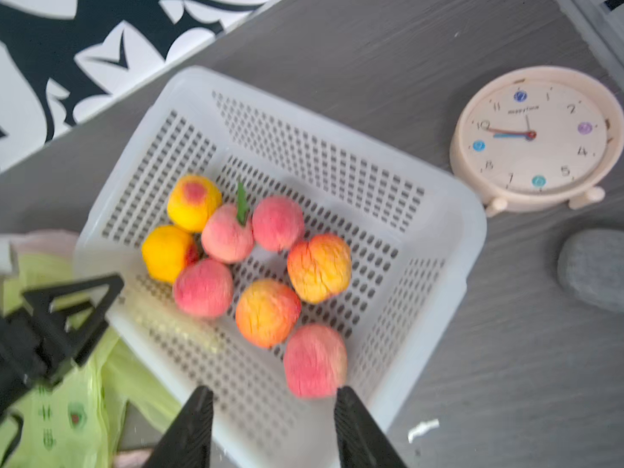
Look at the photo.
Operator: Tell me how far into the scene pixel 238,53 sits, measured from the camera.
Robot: 42.7 cm
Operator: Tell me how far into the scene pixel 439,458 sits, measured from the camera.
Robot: 27.9 cm
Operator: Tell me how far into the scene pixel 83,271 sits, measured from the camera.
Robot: 28.9 cm
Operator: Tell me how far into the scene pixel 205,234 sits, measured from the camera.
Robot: 31.3 cm
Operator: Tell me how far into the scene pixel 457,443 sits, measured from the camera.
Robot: 27.8 cm
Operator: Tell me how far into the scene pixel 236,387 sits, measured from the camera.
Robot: 26.1 cm
